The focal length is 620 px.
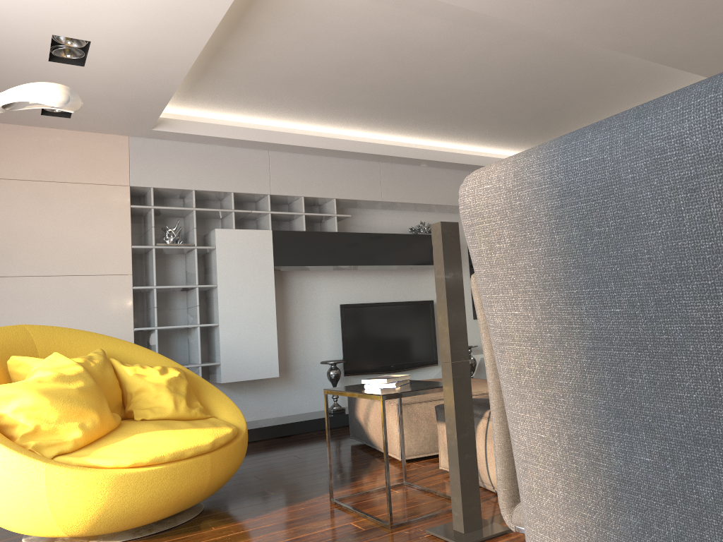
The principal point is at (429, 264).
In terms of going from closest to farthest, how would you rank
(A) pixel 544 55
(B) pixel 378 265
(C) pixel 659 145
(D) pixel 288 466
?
(C) pixel 659 145 < (D) pixel 288 466 < (A) pixel 544 55 < (B) pixel 378 265

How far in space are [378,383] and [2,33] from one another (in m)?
2.64

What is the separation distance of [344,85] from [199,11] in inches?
64.1

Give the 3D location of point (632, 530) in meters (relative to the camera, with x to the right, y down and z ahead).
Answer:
(0.13, 0.17, 0.41)

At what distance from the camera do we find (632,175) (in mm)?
354

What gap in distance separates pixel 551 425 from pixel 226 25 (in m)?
3.77

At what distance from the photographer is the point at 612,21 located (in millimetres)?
3562

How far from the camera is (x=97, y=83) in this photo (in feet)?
12.8

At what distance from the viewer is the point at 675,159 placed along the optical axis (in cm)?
33

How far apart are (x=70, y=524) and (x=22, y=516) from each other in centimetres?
17

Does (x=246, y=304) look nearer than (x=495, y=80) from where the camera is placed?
No

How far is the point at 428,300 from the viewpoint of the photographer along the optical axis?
6.77 metres

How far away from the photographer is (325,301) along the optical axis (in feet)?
20.0

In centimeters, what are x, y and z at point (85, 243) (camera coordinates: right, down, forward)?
(-258, -16, 464)

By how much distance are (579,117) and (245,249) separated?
3288 millimetres

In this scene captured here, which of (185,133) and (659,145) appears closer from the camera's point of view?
(659,145)

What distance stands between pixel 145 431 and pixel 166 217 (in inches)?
111

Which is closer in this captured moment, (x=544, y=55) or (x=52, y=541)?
(x=52, y=541)

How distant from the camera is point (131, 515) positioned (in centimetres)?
259

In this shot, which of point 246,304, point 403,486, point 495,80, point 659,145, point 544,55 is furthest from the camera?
point 246,304

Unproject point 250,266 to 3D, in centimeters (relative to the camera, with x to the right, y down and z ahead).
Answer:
(-154, 1, 532)

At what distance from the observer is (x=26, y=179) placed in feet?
14.7

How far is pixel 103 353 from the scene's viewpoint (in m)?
3.41
